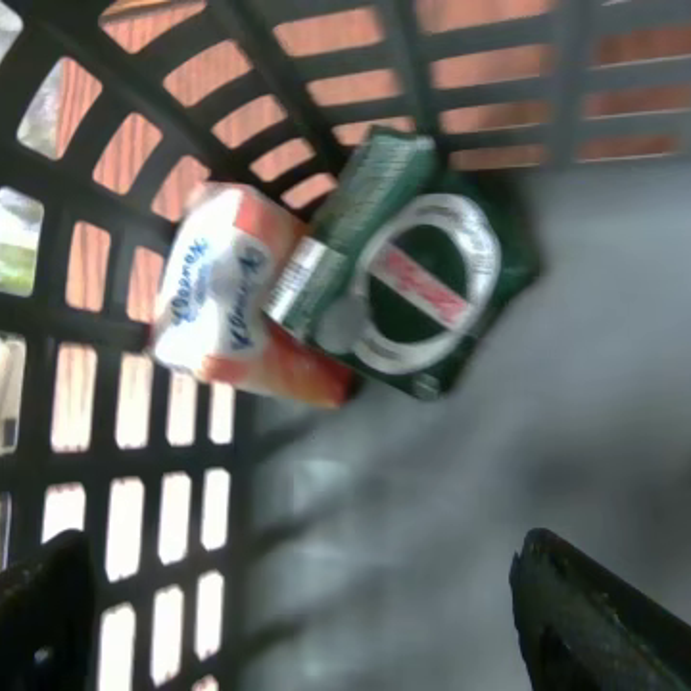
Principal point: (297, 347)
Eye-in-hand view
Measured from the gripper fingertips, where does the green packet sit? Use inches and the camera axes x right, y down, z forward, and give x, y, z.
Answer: [1.4, -2.3, 3.2]
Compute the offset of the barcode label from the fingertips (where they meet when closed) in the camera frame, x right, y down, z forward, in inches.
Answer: [0.1, -2.4, 3.1]
